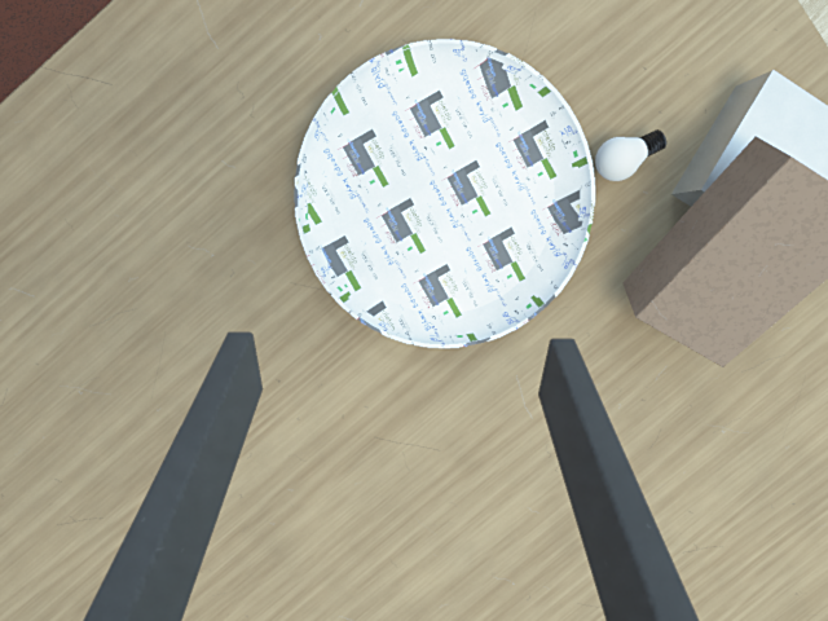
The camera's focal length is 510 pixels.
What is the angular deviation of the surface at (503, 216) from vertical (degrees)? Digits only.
90
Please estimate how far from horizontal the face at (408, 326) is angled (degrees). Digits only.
44
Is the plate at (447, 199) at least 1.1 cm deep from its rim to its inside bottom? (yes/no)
yes
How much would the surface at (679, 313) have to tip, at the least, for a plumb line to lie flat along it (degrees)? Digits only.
64
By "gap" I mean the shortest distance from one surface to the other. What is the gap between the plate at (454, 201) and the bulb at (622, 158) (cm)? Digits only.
0.9
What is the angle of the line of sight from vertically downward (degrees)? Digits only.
9
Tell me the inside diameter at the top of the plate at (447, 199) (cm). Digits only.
18.6
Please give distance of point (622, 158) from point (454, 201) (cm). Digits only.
10.8
